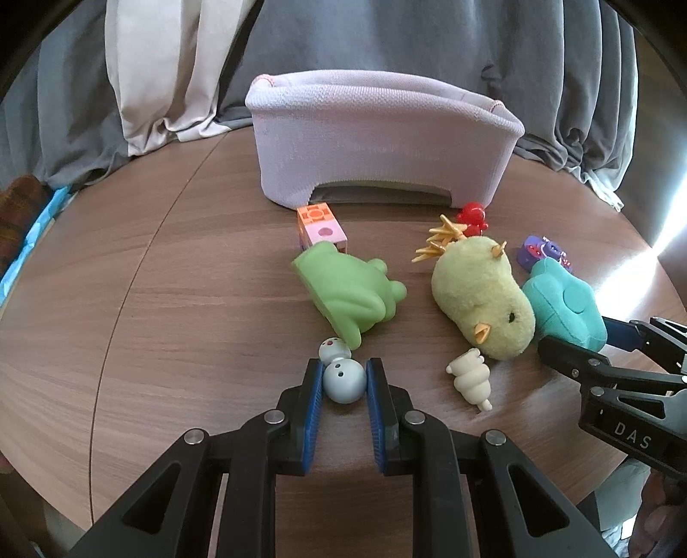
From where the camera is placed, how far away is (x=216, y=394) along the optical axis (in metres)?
0.13

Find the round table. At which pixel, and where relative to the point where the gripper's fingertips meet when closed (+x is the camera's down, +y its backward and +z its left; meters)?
[171, 301], offset (-0.032, -0.031, 0.123)

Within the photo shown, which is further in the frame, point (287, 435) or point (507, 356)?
point (507, 356)

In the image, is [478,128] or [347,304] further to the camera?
[478,128]

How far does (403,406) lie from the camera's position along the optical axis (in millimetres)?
84

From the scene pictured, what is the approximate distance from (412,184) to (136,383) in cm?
25.4

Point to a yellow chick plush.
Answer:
(481, 292)

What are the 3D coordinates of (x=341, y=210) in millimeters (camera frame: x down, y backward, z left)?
(-76, -225, 3)

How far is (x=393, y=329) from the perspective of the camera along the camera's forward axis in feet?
0.51

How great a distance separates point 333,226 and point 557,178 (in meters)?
0.55

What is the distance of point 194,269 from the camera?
0.589 ft

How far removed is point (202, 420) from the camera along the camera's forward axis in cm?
11.6

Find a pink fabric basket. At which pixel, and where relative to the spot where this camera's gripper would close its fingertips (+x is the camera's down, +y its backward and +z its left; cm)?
(386, 142), offset (-14.7, -3.6, -3.1)

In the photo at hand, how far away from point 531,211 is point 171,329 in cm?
39.0

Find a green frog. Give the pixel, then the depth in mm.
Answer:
(348, 292), 109 mm

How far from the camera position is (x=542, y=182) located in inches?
13.24

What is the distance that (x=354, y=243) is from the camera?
0.20 meters

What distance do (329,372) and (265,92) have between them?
0.18 metres

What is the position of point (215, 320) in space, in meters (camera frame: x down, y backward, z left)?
(0.015, -0.154, 0.082)

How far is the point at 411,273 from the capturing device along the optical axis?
0.18m
